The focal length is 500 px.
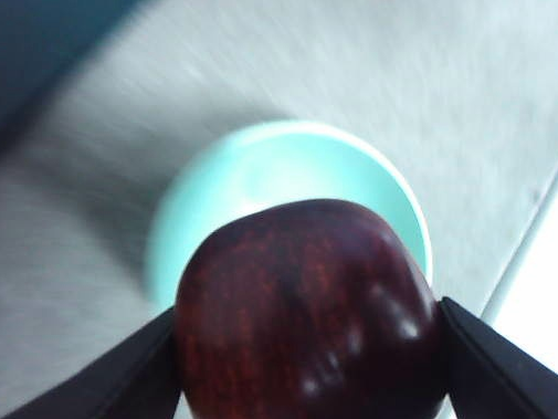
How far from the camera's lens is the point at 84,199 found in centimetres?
24.3

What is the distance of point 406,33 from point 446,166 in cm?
8.5

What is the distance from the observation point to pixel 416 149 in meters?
0.291

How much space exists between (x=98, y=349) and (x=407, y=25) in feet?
0.806

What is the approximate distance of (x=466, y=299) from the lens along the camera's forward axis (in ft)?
0.943

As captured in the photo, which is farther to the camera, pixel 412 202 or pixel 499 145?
pixel 499 145

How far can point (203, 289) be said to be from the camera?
10.6cm

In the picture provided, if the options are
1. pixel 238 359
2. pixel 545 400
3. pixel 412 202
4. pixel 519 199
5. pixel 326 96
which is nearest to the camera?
pixel 545 400

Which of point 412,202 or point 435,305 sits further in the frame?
point 412,202

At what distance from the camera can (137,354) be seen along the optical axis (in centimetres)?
9.8

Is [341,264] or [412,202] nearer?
[341,264]

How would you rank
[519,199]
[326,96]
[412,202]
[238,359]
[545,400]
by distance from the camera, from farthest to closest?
[519,199]
[326,96]
[412,202]
[238,359]
[545,400]

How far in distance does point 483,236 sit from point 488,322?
0.168 ft

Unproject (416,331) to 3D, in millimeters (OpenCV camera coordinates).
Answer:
(28, 24, 100)

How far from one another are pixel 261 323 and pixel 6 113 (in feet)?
0.632

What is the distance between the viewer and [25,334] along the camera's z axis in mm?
230

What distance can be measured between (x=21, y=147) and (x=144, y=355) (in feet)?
0.580

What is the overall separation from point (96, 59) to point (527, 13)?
273 mm

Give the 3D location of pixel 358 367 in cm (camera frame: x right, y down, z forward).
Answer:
(1.5, 3.0, 9.5)

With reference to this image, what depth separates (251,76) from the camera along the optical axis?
0.887 feet

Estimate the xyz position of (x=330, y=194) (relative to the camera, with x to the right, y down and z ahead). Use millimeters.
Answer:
(28, -8, 266)

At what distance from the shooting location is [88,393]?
86mm

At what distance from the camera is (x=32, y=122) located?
0.790 ft
